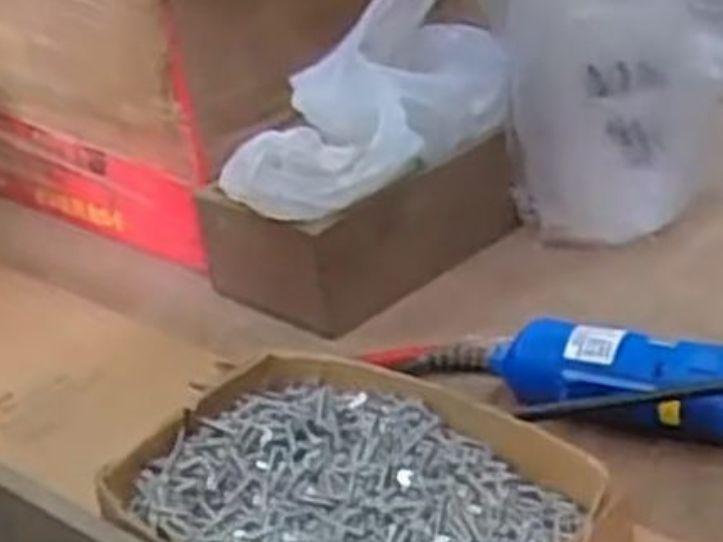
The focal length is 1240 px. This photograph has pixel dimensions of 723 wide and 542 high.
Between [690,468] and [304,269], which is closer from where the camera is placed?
[690,468]

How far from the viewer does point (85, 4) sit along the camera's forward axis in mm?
673

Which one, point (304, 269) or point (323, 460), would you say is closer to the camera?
point (323, 460)

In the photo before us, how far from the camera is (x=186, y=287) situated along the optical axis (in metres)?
0.715

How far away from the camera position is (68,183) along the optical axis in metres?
0.787

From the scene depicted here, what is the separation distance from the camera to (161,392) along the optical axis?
0.587 metres

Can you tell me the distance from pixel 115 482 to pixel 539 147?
30.9 centimetres

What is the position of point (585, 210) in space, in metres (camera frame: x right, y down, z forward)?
(0.123, -0.033, 0.679)

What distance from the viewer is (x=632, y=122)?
0.653 m

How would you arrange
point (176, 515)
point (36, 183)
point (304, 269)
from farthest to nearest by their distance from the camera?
point (36, 183)
point (304, 269)
point (176, 515)

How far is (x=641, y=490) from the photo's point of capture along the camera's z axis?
0.487 m

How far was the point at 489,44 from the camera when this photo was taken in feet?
2.346

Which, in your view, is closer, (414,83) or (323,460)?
(323,460)

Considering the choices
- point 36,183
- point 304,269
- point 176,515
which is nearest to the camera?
point 176,515

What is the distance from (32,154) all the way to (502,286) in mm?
334

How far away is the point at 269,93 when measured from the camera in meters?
0.681

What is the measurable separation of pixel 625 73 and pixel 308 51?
178 millimetres

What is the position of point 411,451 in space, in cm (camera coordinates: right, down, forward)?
(1.8, 6.6, 45.2)

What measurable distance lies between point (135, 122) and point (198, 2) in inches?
3.53

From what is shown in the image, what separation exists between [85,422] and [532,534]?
25.7cm

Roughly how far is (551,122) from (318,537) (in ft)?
0.980

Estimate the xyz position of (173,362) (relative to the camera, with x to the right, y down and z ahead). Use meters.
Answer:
(-0.092, 0.045, 0.609)

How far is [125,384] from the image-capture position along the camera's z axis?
23.80 inches
